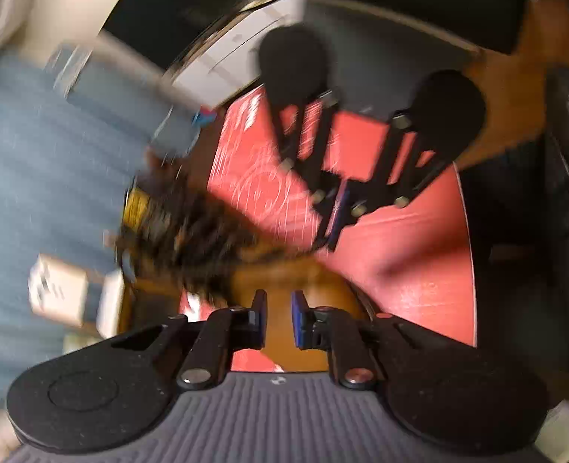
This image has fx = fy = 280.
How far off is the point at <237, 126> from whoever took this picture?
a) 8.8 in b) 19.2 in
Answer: b)
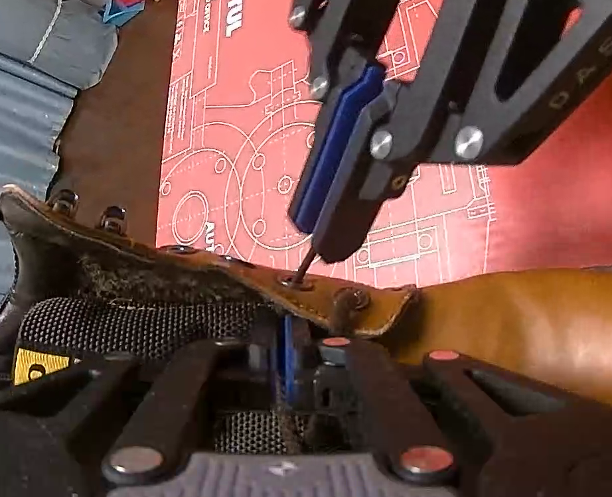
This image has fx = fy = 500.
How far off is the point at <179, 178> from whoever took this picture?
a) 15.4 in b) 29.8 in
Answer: a)
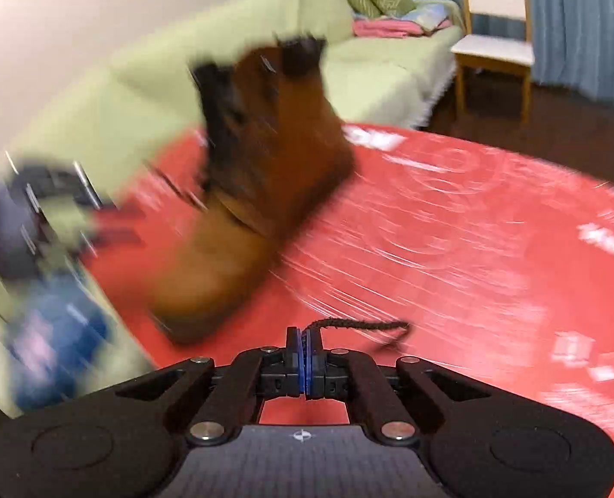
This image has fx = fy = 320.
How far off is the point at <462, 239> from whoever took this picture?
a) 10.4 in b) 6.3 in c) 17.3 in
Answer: a)
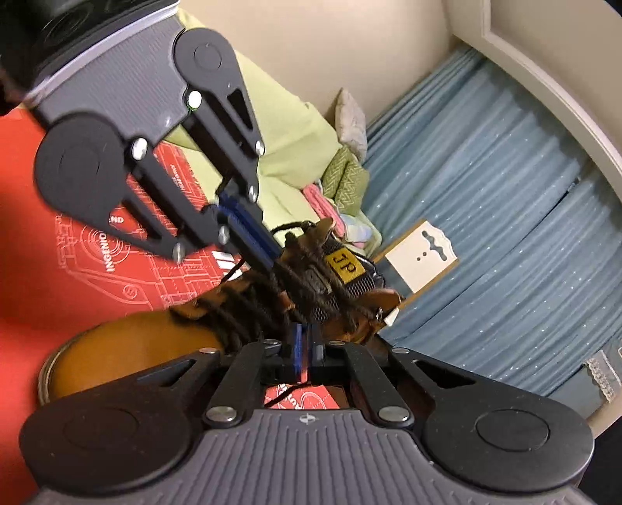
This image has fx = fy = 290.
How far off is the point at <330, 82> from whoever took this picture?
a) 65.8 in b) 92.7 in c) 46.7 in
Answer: a)
